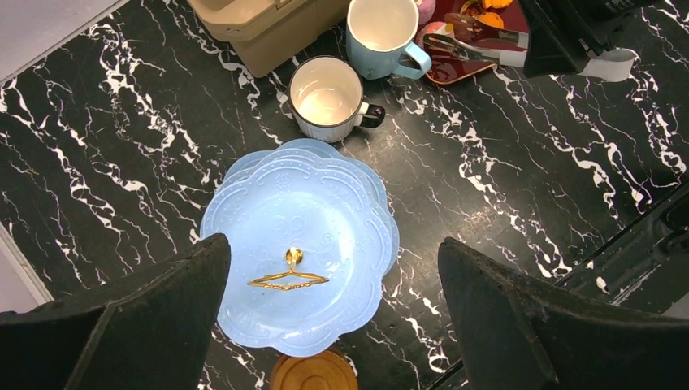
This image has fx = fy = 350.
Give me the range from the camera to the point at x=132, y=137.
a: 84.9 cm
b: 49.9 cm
b
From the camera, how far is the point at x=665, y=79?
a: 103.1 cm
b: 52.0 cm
b
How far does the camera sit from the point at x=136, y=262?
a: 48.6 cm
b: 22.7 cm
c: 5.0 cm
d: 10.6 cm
a
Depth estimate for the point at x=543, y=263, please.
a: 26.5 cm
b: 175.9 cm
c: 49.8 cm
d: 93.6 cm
c
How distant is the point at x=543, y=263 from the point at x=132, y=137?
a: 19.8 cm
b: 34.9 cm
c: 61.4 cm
c
